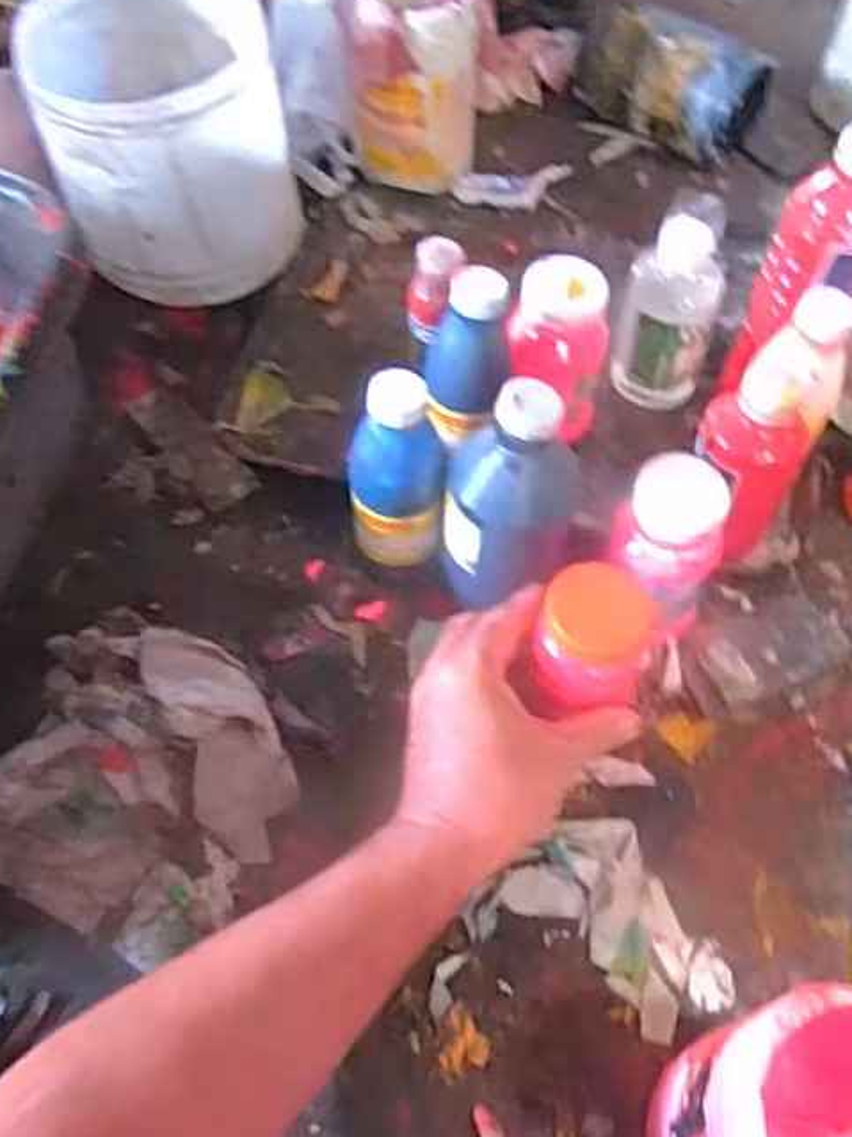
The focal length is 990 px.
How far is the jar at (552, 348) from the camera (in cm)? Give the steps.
Edge pixels: (596, 266), (560, 437)
Actual span ≈ 11.4 cm
Span in the image = sqrt((596 - 560)^2 + (437 - 266)^2) = 175 px
Depth = focal length * actual span / span in the image = 990 * 11.4 / 175 = 64.5 cm
